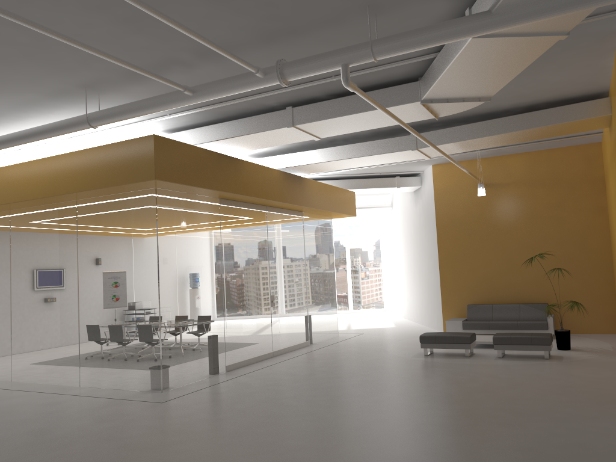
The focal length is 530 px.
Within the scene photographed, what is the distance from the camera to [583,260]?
1267cm

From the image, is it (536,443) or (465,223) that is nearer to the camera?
(536,443)

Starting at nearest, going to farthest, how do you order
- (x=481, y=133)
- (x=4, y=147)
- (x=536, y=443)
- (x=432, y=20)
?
(x=536, y=443) < (x=432, y=20) < (x=4, y=147) < (x=481, y=133)

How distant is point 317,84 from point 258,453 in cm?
503

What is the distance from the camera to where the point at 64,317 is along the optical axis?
9558 mm

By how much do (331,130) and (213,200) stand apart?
2.71 meters

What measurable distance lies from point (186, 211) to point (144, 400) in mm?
3204

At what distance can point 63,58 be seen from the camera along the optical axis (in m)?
6.43

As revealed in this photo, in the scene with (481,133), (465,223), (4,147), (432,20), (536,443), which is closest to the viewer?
(536,443)

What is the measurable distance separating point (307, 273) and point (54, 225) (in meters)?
5.87

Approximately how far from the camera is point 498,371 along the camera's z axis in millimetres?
8774

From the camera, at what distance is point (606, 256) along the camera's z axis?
12456mm

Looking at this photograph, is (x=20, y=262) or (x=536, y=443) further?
(x=20, y=262)

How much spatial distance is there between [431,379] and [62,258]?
6.77 meters

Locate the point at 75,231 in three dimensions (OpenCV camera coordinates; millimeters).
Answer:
(-4152, 5, 9526)

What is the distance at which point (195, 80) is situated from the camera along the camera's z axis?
7.38 meters

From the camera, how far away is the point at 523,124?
930cm

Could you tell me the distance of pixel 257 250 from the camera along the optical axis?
11.3 m

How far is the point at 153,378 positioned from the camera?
8.54 metres

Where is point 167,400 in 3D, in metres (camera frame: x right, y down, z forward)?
(-2.08, 2.51, 7.91)

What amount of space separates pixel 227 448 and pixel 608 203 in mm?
10416

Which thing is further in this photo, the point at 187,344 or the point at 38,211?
the point at 38,211

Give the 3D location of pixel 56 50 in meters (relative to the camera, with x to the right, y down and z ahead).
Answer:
(-2.92, -2.10, 6.21)
